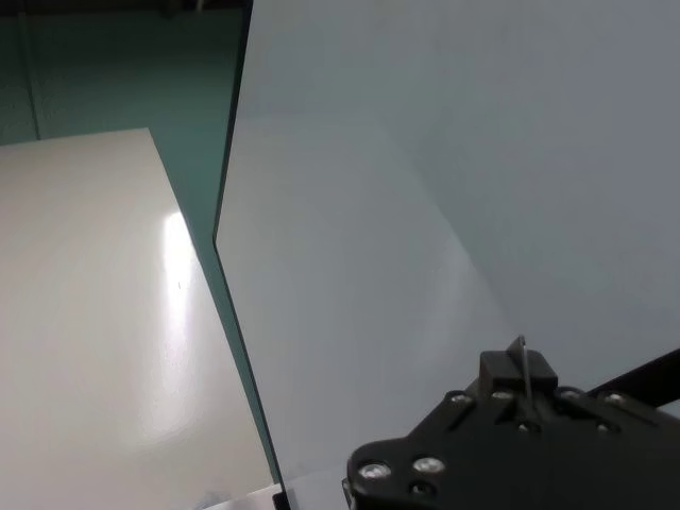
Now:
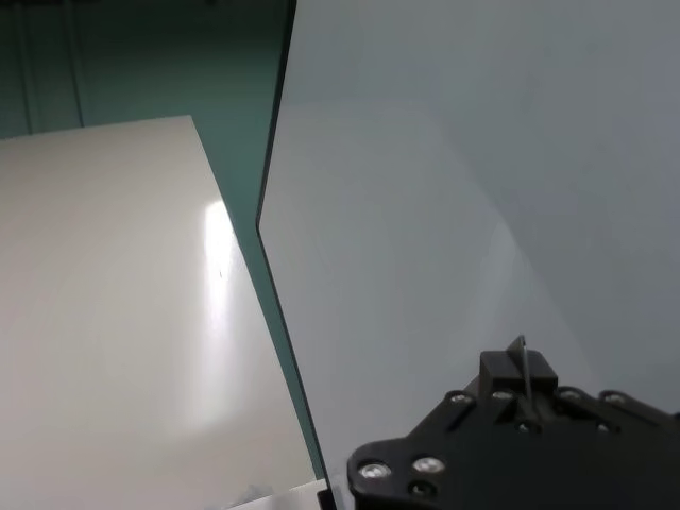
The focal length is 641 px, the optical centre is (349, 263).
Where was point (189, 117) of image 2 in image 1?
[147, 130]
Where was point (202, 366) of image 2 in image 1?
[160, 376]
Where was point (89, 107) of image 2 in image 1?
[45, 120]
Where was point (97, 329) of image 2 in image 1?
[54, 342]
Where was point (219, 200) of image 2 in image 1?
[177, 211]
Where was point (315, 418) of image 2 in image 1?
[270, 424]
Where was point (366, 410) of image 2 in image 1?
[315, 416]
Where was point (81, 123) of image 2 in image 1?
[37, 136]
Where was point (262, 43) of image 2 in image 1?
[220, 56]
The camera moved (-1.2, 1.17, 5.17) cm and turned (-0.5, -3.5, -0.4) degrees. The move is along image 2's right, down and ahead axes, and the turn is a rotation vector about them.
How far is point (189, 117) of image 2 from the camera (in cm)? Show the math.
Same point in image 1: (147, 130)
Lens distortion: small
Without the rotation = (147, 130) rotated by (0.5, 3.5, 0.4) degrees = (190, 125)
Disparity in y = 125 - 117 = 8 px, too small to triangulate
Depth ≈ 183.9 cm
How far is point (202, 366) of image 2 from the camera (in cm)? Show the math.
Same point in image 1: (160, 376)
Lens distortion: small
Without the rotation = (160, 376) rotated by (0.5, 3.5, 0.4) degrees = (201, 367)
Disparity in x = 201 - 202 = -1 px, too small to triangulate
Depth ≈ 131.5 cm
